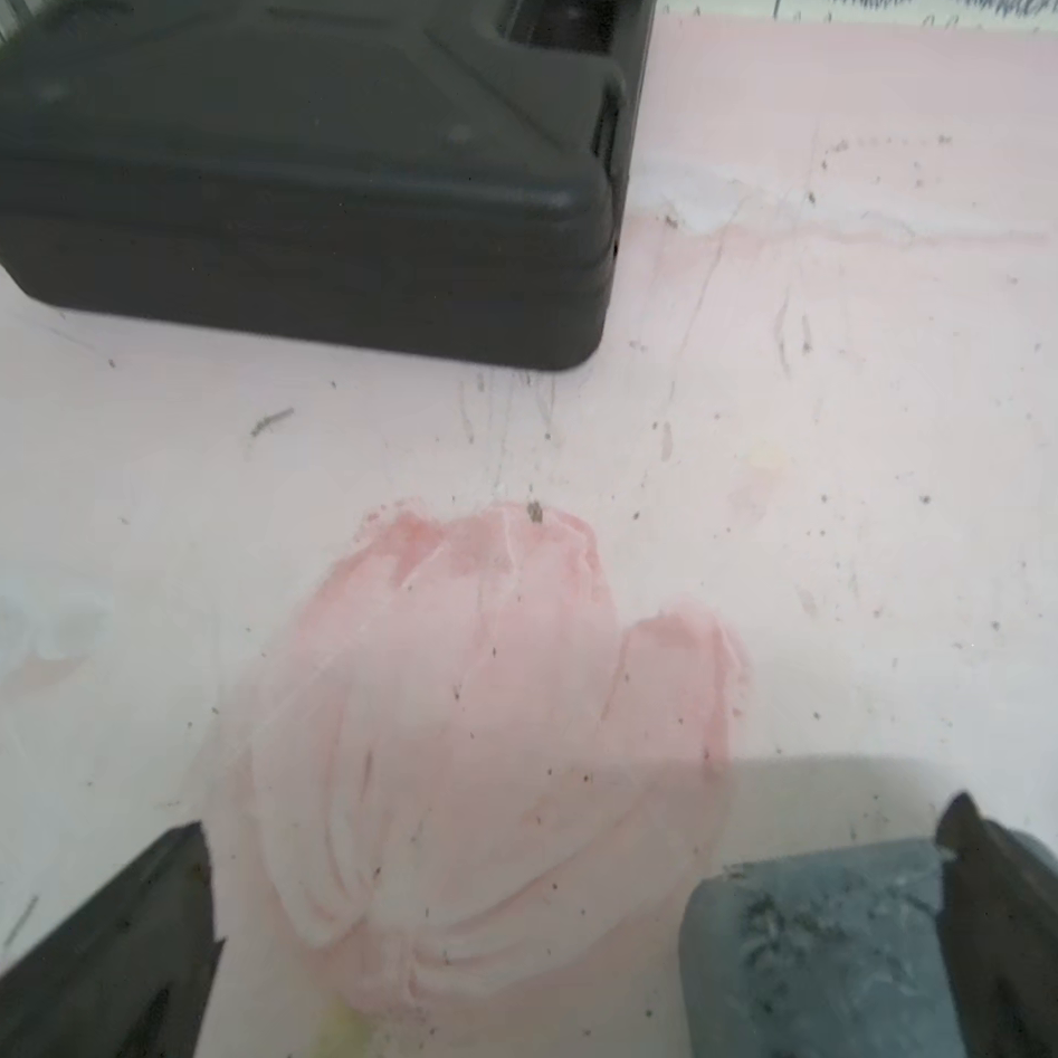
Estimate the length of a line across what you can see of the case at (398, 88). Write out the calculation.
Real size ≈ 18.6 cm
Endpoints: (11, 37), (634, 120)
Apparent size = √((634 − 11)² + (120 − 37)²) = 629 px
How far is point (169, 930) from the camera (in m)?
0.082
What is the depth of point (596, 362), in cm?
24.2
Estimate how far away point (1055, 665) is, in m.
0.184
